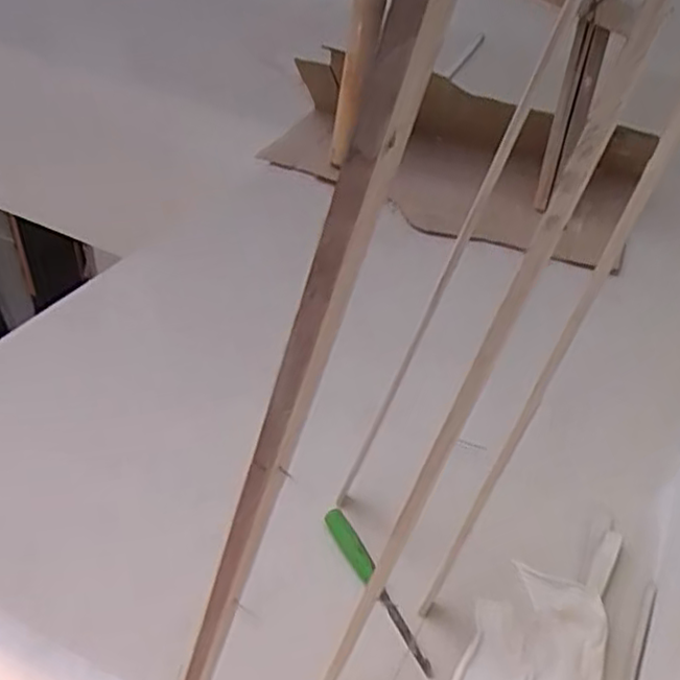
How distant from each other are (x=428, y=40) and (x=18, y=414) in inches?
45.12

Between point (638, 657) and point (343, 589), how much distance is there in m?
0.351

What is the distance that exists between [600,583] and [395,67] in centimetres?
80.7

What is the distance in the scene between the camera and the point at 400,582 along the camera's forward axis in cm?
83.8

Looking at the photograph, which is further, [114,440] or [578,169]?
[114,440]

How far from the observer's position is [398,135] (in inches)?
7.92

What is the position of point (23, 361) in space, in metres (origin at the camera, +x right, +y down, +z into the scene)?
(-0.519, 0.036, 1.205)

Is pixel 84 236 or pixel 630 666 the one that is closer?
pixel 630 666

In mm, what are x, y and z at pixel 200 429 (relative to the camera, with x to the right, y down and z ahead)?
(-226, 145, 1177)

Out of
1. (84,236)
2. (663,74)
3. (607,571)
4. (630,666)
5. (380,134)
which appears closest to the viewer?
(380,134)

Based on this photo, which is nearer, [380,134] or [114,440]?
[380,134]

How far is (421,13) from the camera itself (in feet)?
0.567

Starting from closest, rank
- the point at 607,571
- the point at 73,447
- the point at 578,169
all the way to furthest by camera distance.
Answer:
1. the point at 578,169
2. the point at 607,571
3. the point at 73,447

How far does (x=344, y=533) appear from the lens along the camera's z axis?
0.918 meters

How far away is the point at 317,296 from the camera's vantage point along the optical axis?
0.759 feet

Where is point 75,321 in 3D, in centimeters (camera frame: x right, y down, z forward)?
(-42.8, -3.1, 118.8)

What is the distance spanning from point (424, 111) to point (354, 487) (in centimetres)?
91.7

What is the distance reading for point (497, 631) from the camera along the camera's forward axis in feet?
2.647

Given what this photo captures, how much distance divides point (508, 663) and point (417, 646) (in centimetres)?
10.0

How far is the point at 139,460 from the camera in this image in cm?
118.0

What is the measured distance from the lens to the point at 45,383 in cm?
119.4

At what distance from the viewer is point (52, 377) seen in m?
1.196

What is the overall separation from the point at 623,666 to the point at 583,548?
0.485ft
